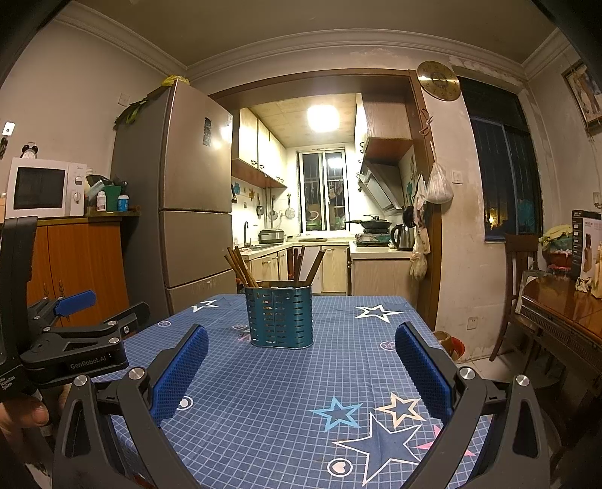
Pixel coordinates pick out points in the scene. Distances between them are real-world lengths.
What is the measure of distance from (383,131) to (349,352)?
1.642 m

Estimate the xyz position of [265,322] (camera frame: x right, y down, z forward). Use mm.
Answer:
(-73, 143, 485)

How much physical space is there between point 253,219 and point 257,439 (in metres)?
3.130

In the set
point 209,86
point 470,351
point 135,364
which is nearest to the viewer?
point 135,364

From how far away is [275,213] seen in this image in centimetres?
363.9

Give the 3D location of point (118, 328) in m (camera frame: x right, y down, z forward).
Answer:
(-0.125, 0.050, 0.118)

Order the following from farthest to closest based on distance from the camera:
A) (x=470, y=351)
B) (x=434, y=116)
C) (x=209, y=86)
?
1. (x=209, y=86)
2. (x=470, y=351)
3. (x=434, y=116)

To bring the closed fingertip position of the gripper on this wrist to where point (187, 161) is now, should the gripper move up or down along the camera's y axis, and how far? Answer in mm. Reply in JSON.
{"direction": "up", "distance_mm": 500}

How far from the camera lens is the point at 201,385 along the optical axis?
1.097 ft

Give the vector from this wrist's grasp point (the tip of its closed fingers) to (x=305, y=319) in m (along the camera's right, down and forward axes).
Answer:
(0.011, 0.097, 0.352)

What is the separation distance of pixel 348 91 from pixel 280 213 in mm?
2368

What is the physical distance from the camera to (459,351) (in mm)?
1073

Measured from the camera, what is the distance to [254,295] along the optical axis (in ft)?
1.592

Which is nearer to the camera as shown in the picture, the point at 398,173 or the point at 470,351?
the point at 470,351

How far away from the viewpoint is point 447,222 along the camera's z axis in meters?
1.223

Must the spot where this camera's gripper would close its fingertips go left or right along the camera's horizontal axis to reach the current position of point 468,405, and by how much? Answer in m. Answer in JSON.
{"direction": "right", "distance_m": 0.048}

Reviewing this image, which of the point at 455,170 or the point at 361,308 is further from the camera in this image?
the point at 455,170

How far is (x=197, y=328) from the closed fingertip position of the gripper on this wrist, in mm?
58

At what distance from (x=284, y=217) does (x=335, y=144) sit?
1443mm

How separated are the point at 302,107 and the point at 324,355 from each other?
251.3cm

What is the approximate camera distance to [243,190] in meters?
2.899

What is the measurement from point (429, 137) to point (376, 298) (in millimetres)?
1133

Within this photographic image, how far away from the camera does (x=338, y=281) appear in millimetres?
3150

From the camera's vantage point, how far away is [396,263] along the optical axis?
1580 millimetres

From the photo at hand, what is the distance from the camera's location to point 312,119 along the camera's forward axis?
2483 millimetres

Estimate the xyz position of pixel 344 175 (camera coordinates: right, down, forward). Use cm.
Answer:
(71.0, -130.4, 351.1)

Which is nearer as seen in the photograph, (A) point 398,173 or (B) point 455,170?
(B) point 455,170
